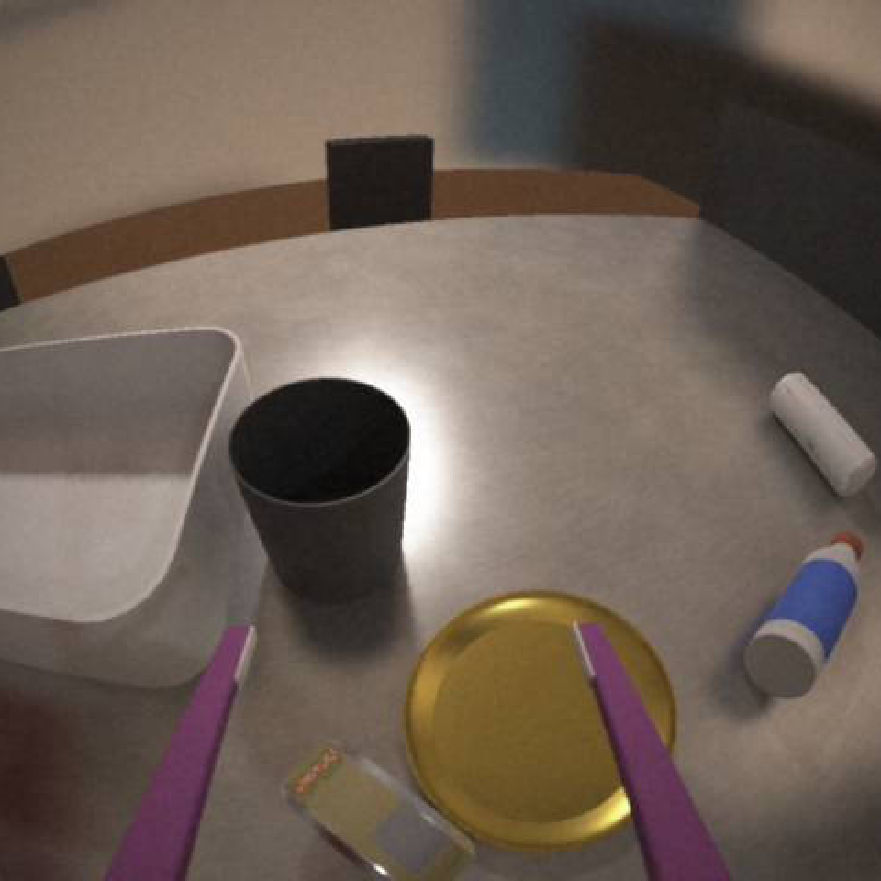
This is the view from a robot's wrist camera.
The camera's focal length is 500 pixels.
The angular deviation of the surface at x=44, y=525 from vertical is 90°.
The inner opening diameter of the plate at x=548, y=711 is 6.0 inches.
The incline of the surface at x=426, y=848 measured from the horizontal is 32°.
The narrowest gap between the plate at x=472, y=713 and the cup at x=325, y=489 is 1.9 inches.
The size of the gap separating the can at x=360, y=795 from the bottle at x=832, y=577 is 8.1 inches.
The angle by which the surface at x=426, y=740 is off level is 23°.
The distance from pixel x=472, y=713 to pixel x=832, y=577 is 9.9 inches.
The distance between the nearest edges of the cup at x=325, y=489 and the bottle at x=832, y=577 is 9.1 inches.
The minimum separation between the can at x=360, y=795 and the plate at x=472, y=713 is 0.3 inches.
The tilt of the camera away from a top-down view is 47°.
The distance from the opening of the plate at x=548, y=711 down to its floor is 0.4 inches.
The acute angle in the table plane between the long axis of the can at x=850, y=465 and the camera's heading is 15°.
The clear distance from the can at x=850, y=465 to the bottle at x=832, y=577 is 3.3 inches.
